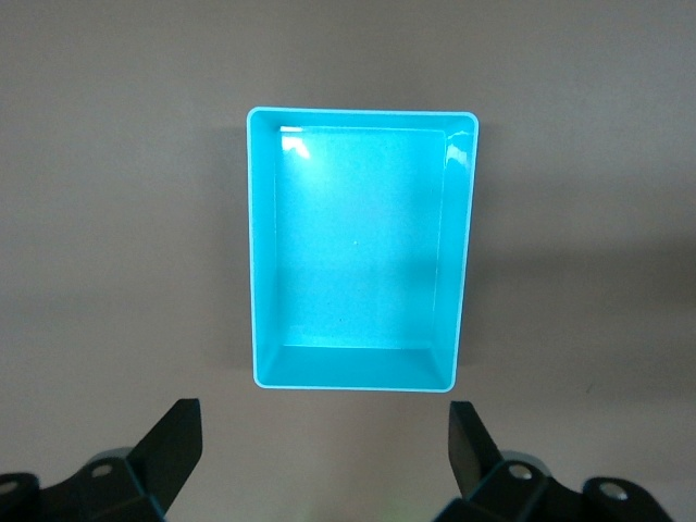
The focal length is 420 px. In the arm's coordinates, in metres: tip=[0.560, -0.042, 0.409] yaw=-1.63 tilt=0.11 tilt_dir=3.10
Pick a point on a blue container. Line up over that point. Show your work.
Blue container: pixel (359, 249)
Where the gripper would land: (343, 251)
Gap right in the picture: about 0.022 m
Gap up in the picture: about 0.002 m
Picture right, in the arm's axes = (cos(yaw), sin(yaw)) = (cos(-1.63), sin(-1.63)) = (-0.059, -0.998)
Picture up, in the arm's axes = (-sin(yaw), cos(yaw)) = (0.998, -0.059)
Move = gap right * picture right + gap up * picture up = 0.022 * (-0.059, -0.998) + 0.002 * (0.998, -0.059) = (0.001, -0.022) m
Target = tip + move = (0.560, -0.042) + (0.001, -0.022) = (0.561, -0.064) m
Length of the move = sqrt(0.001^2 + (-0.022)^2) = 0.022 m
Lined up already (within 0.02 m)? 0.022 >= 0.02, so no
